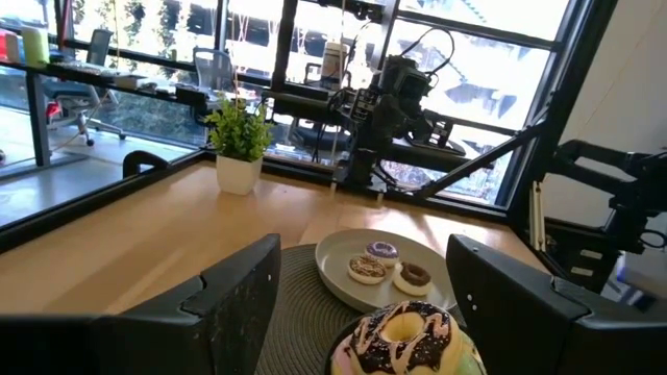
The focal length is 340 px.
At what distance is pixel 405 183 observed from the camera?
82.6cm

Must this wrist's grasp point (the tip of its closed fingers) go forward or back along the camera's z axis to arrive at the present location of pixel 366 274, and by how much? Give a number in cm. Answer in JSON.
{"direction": "forward", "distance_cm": 32.0}

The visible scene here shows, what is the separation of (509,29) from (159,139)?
148.47 inches

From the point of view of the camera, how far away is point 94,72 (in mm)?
2146

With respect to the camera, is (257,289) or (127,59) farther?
(127,59)

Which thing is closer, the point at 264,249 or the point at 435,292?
the point at 264,249

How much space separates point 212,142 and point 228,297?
1.960 feet

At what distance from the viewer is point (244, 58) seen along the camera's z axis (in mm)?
3387

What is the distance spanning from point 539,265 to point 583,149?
337 mm

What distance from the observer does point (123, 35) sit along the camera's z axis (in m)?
3.571

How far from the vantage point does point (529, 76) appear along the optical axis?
3144 mm

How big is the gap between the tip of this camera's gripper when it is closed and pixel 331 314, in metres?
0.289

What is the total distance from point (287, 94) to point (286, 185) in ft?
1.669

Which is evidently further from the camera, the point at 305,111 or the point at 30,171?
the point at 30,171

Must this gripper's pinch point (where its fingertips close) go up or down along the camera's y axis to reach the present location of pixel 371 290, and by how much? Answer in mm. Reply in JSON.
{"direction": "down", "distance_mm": 104}

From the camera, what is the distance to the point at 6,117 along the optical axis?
384.0 centimetres

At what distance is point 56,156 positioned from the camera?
317.1 cm

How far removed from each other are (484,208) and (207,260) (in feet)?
2.147

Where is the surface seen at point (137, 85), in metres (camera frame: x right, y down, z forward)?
(-1.241, -0.658, 2.082)

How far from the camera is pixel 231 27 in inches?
131.80

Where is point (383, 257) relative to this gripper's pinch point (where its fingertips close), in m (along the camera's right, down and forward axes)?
(0.055, 0.074, 0.364)

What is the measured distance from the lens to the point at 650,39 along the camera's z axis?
8.185 feet

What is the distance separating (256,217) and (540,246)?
0.560 meters

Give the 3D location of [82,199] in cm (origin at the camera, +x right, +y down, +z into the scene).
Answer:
(-36.5, 1.1, 48.1)

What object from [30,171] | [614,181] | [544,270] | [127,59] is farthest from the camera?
[127,59]

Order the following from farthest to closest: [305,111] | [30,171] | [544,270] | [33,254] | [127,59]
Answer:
[127,59], [30,171], [305,111], [544,270], [33,254]

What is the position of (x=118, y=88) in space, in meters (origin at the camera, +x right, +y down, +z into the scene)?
(-1.374, -0.652, 2.105)
